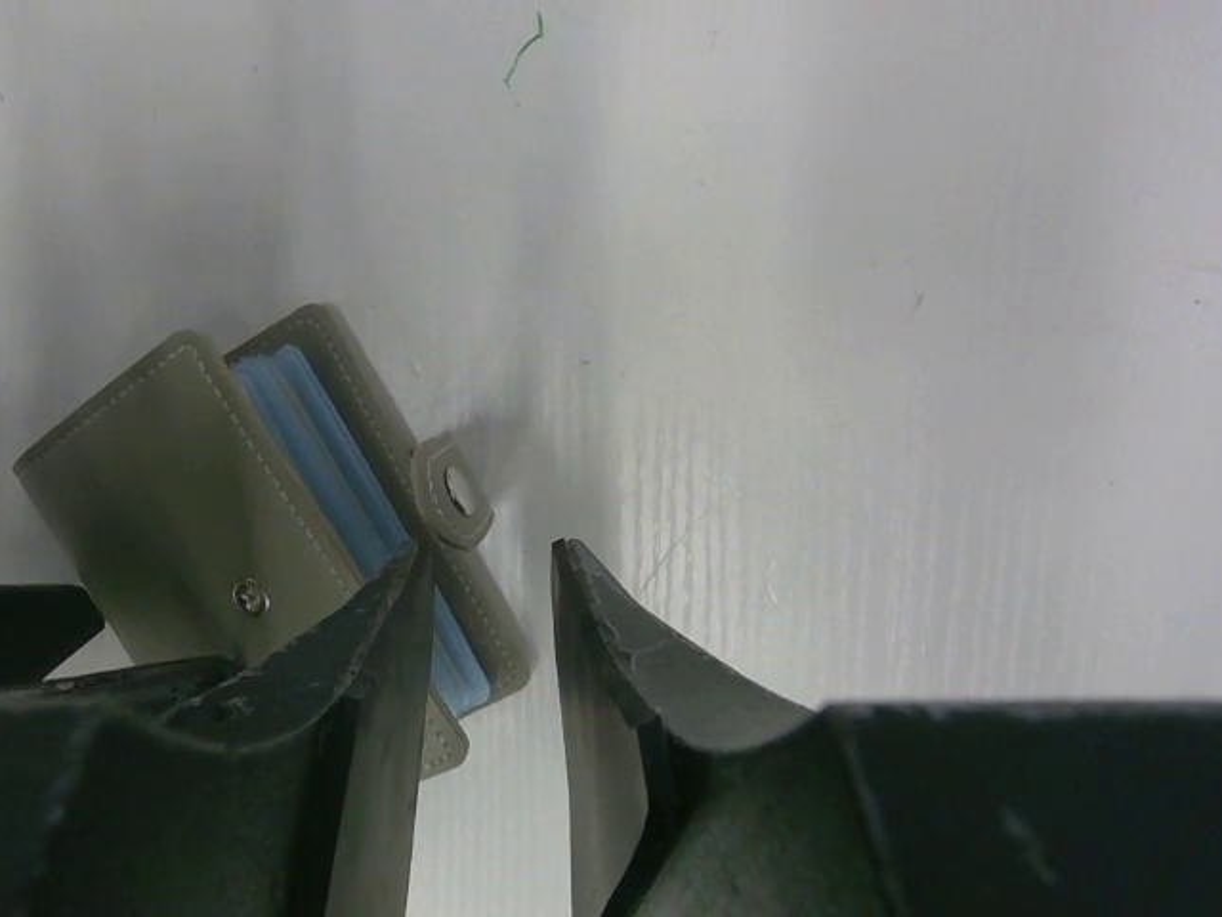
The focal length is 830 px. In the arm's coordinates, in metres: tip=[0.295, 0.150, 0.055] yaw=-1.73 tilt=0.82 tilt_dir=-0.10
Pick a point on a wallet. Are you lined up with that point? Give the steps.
Wallet: at (235, 482)
Where the gripper would land, going straight down: (504, 518)
Offset right in the picture ≈ -0.050 m
Offset up in the picture ≈ 0.011 m
Picture right, in the arm's axes = (cos(yaw), sin(yaw)) = (cos(-1.73), sin(-1.73)) = (-0.159, -0.987)
Picture up, in the arm's axes = (-sin(yaw), cos(yaw)) = (0.987, -0.159)
Move = offset right × picture right + offset up × picture up = -0.050 × (-0.159, -0.987) + 0.011 × (0.987, -0.159) = (0.019, 0.048) m
Goal = tip + move = (0.295, 0.150) + (0.019, 0.048) = (0.314, 0.198) m
Distance to move = √(0.019² + 0.048²) = 0.052 m
Lined up (within 0.02 m)? 0.052 ≥ 0.02, so no
